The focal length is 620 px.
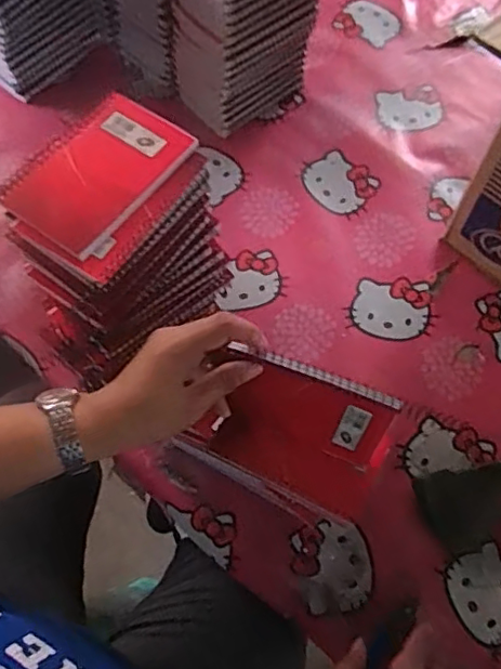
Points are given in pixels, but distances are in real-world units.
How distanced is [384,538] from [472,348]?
0.218m

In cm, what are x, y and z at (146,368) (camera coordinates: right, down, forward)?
(-7.2, 2.6, 42.9)

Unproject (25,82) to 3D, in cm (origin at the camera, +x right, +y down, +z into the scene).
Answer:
(-26.0, -28.3, 75.0)

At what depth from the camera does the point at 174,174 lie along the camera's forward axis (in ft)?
1.557

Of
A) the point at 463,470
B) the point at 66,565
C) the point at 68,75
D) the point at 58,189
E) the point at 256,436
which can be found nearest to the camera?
the point at 58,189

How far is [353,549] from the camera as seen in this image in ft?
1.777

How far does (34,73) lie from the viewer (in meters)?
0.753

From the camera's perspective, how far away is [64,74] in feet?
2.573

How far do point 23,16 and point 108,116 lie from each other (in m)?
0.303

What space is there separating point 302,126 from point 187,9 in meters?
0.176

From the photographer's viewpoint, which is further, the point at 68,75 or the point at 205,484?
the point at 68,75

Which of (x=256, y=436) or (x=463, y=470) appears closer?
(x=256, y=436)

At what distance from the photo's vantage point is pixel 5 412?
42.2 cm

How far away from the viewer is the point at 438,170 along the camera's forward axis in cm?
73.9

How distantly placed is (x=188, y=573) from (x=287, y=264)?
13.16 inches

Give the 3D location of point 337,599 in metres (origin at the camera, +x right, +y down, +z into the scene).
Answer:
(0.075, 0.233, 0.521)

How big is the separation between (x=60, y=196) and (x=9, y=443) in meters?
0.180

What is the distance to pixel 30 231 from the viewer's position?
45.0 centimetres

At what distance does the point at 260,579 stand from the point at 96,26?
656mm

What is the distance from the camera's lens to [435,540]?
21.63 inches

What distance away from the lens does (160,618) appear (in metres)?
0.550

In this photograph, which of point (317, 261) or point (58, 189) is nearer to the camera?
point (58, 189)

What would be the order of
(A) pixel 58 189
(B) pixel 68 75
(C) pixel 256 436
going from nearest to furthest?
(A) pixel 58 189 < (C) pixel 256 436 < (B) pixel 68 75
